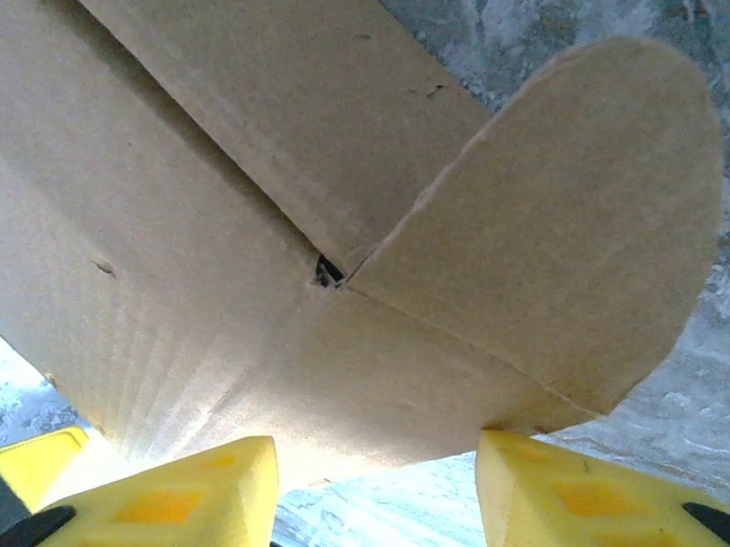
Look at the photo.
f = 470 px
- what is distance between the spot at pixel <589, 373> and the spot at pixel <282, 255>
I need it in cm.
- It comes to 5.9 cm.
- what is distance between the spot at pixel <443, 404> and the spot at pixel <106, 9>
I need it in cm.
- It comes to 8.8 cm.
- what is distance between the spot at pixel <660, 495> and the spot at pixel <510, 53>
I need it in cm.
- It comes to 7.7 cm.
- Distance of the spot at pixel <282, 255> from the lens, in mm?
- The camera is 83 mm from the spot at pixel <282, 255>.
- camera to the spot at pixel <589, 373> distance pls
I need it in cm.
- 8.3 cm from the camera.
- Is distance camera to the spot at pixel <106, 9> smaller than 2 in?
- no
